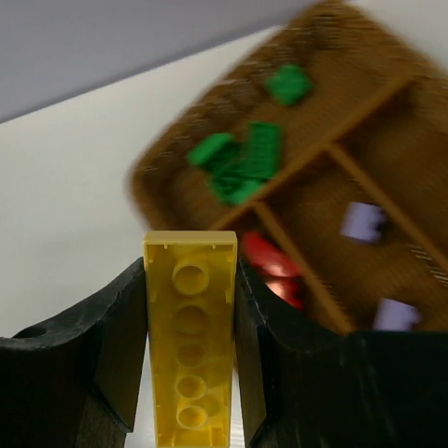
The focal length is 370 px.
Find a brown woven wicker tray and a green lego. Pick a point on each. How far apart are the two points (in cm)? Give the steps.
Brown woven wicker tray: pixel (387, 133), depth ~ 35.7 cm
Green lego: pixel (289, 84), depth ~ 38.4 cm
Offset across the image ~ 10.7 cm
Depth offset = 38.4 - 35.7 = 2.7 cm
Straight-line distance = sqrt(offset across the image**2 + depth offset**2) = sqrt(10.7**2 + 2.7**2) = 11.0 cm
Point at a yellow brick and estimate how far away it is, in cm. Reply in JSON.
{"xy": [189, 265], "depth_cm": 12.7}
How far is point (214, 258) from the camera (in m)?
0.13
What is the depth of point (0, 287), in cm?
54.2
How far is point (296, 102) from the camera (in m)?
0.40
